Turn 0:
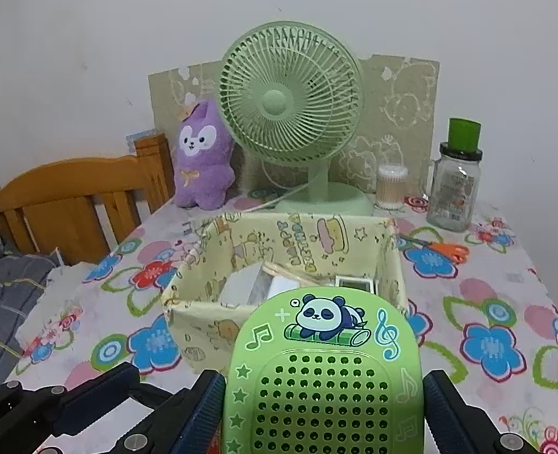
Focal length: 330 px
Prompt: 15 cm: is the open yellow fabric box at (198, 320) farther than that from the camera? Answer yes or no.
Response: yes

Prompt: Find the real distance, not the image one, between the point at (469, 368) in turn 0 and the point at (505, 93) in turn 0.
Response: ~52.5 cm

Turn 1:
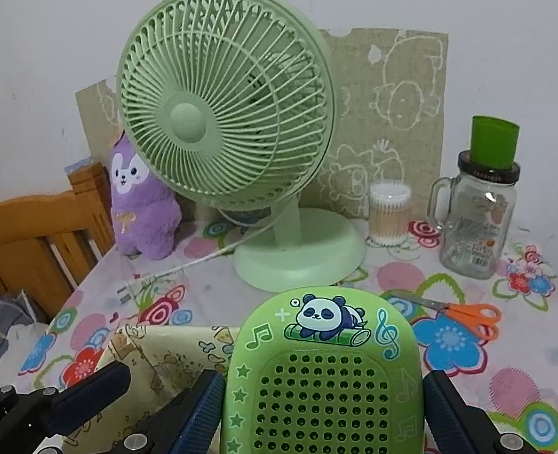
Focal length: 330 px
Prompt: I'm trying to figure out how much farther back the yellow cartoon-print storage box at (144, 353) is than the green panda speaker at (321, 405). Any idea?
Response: Depth difference is 12.7 cm.

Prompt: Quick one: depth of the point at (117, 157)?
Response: It's roughly 46.7 cm from the lens.

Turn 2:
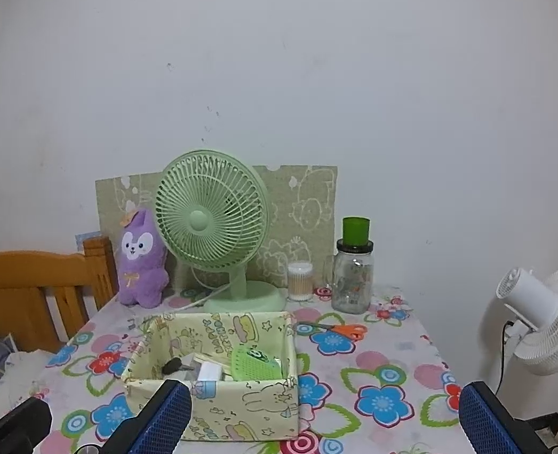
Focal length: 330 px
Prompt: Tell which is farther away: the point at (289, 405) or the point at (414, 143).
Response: The point at (414, 143) is the more distant one.

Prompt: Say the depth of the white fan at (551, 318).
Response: 54.4 cm from the camera.

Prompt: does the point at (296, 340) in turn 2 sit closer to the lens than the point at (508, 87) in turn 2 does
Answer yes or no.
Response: yes

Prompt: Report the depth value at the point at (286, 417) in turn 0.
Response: Its depth is about 9.8 cm.

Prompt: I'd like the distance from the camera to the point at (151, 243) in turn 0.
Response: Around 54.9 cm.

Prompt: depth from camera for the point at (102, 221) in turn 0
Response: That's 87.9 cm.

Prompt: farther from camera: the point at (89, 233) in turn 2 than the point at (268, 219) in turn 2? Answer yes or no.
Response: yes

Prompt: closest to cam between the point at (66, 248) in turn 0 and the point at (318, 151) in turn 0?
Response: The closer one is the point at (318, 151) in turn 0.

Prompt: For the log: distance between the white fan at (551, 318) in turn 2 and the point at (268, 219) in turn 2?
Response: Approximately 67.0 cm.

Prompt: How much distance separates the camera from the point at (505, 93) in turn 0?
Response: It's roughly 48.6 cm from the lens.

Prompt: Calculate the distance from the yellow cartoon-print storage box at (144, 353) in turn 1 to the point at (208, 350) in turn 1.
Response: Approximately 6.1 cm.

